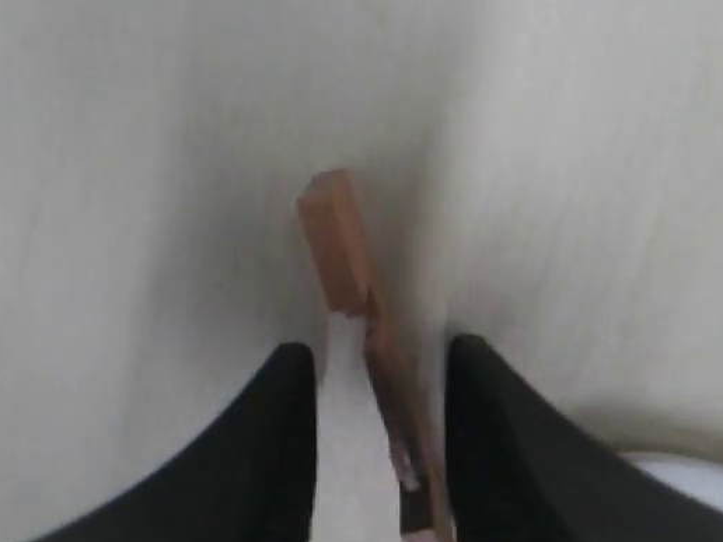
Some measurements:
Query: Depth reading at the spot at pixel (182, 504)?
Result: 2.7 inches
Query: The spot at pixel (528, 294) and the spot at pixel (280, 352): which of them is farther from the lens?
Result: the spot at pixel (528, 294)
Query: Depth of the spot at pixel (642, 177) from the viewer?
Result: 4.9 inches
Query: I'd like the distance from the camera to the spot at pixel (273, 163).
Result: 4.9 inches
Query: How far off is the spot at pixel (140, 46) from whoever took this picture?
Result: 4.7 inches
